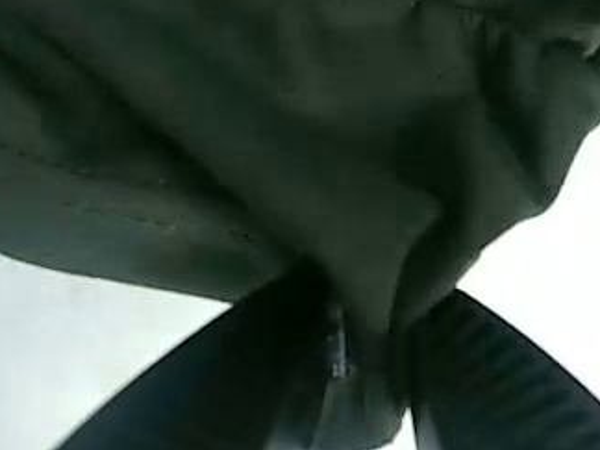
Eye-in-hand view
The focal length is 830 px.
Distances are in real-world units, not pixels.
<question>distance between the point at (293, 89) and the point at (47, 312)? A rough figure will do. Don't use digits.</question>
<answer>seven centimetres</answer>
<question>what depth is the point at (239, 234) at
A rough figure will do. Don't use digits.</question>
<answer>sixteen centimetres</answer>
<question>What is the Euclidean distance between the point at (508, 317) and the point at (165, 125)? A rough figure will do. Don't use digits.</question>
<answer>eight centimetres</answer>
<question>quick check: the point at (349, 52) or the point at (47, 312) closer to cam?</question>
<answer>the point at (349, 52)</answer>
